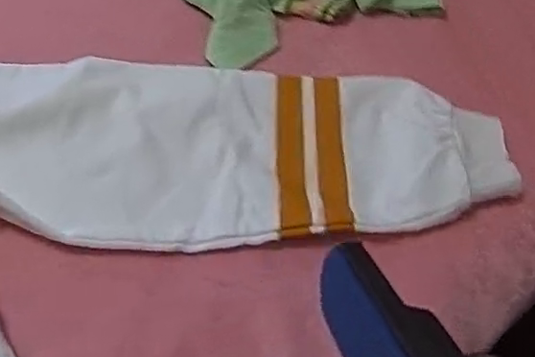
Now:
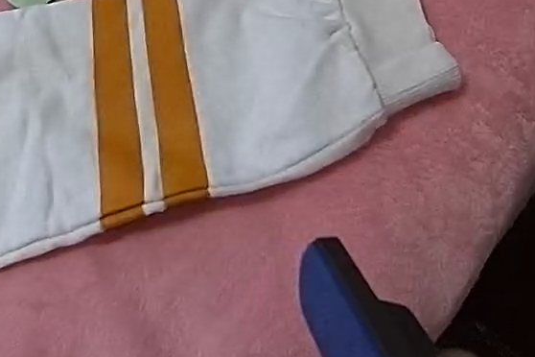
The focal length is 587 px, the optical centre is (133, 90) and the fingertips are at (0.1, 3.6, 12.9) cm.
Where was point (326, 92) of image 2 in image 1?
[436, 178]
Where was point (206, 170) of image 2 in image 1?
[352, 212]
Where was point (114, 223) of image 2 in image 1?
[288, 235]
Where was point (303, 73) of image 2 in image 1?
[422, 163]
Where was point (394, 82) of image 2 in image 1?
[479, 181]
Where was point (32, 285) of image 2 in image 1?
[217, 268]
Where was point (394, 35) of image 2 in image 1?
[483, 151]
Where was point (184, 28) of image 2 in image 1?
[342, 113]
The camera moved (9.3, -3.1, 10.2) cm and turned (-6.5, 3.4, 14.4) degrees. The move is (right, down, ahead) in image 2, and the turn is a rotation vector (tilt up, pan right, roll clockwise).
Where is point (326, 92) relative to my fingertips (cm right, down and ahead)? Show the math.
Same point in image 1: (436, 178)
Lens distortion: too large to triangulate
Estimated depth ≈ 25.1 cm
Right of the camera ≈ 8.6 cm
Down from the camera ≈ 0.1 cm
Offset = (right, down, depth) − fingertips = (8.6, 0.1, 25.1) − (0.1, 3.6, 12.9) = (8.5, -3.5, 12.2) cm
Between the fingers? no
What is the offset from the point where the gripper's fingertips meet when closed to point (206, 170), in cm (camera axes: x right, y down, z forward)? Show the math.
Same point in image 1: (352, 212)
Lens distortion: too large to triangulate
Estimated depth ≈ 25.0 cm
Right of the camera = (x − centre x) × depth ÷ focal length = (206 − 133) × 25.0 ÷ 587 = 3.1 cm
Down from the camera = (y − centre y) × depth ÷ focal length = (170 − 90) × 25.0 ÷ 587 = 3.4 cm
Offset = (right, down, depth) − fingertips = (3.1, 3.4, 25.0) − (0.1, 3.6, 12.9) = (3.0, -0.2, 12.1) cm
Between the fingers? no
